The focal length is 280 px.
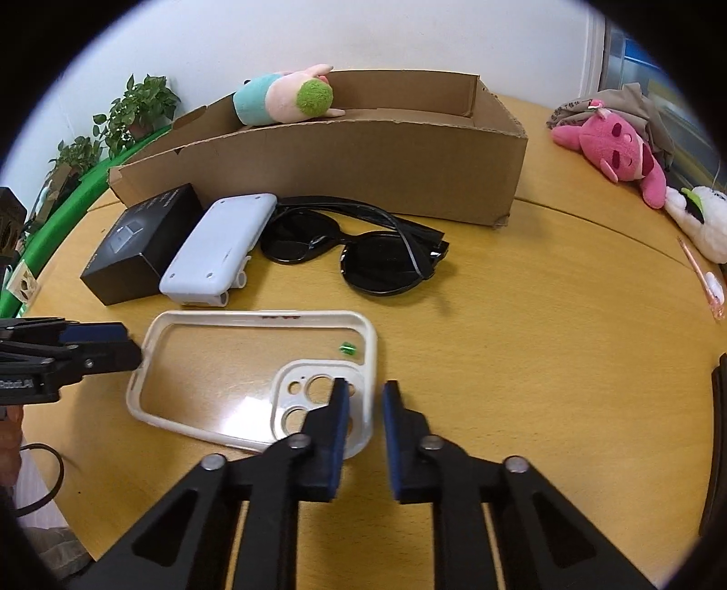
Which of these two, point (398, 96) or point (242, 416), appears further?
point (398, 96)

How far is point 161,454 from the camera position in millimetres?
114

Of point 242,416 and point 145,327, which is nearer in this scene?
point 242,416

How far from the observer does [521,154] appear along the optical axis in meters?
0.137

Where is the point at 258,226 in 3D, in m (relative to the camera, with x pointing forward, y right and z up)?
(0.181, -0.076, 0.062)

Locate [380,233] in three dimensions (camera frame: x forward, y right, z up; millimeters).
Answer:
(178, 10, 52)

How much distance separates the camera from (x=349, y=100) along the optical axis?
15.49 inches

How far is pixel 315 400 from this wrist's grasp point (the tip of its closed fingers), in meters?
0.027

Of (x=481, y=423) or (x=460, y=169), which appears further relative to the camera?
(x=460, y=169)

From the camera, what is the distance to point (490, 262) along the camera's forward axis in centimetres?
17.8

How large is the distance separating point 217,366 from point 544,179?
372 mm

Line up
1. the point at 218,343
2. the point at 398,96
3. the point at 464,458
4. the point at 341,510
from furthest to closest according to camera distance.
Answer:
1. the point at 398,96
2. the point at 218,343
3. the point at 341,510
4. the point at 464,458

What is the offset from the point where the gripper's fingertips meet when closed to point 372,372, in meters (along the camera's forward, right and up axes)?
(0.004, 0.002, 0.008)

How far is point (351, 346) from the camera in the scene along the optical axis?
14.3cm

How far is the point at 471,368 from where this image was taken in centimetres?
13.6

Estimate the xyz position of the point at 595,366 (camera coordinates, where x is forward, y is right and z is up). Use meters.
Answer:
(0.127, 0.141, -0.033)

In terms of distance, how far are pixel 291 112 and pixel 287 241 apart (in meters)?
0.301

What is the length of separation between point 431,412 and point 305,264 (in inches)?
4.86

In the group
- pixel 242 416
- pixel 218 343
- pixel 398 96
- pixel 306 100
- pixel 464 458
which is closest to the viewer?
pixel 464 458

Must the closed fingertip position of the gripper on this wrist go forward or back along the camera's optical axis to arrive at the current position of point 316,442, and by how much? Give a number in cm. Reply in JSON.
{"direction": "back", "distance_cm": 4.9}

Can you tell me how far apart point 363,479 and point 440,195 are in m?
0.182

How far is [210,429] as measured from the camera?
4.84 inches

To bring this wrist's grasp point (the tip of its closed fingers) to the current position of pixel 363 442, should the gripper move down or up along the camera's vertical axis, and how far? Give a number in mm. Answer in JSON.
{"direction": "down", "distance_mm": 21}

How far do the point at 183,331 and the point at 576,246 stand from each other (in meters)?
0.315

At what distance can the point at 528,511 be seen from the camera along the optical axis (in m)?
0.046

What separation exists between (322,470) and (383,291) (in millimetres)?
106

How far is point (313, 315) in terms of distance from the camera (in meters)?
0.151
